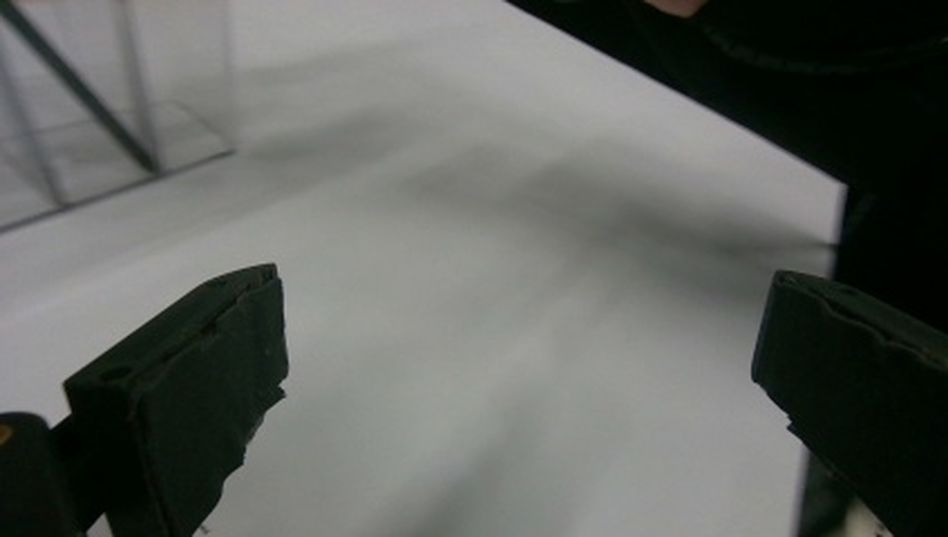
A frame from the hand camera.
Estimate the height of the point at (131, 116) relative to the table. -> Measured up from the table, the point at (131, 116) is at 0.035 meters.
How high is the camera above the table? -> The lens's height over the table is 0.170 meters.
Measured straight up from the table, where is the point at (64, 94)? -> The point at (64, 94) is 0.050 meters above the table.
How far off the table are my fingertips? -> The tool tip's height over the table is 0.089 meters.
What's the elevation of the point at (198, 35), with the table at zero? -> Relative to the table, the height of the point at (198, 35) is 0.064 meters.
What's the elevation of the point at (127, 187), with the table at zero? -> Relative to the table, the height of the point at (127, 187) is 0.000 meters.
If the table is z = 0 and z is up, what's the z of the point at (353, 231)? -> The point at (353, 231) is 0.000 meters above the table.
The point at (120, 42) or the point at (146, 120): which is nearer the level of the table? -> The one that's lower is the point at (146, 120).
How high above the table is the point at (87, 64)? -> Relative to the table, the height of the point at (87, 64) is 0.060 meters.
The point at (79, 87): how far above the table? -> The point at (79, 87) is 0.052 meters above the table.
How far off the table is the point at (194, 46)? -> The point at (194, 46) is 0.060 meters above the table.
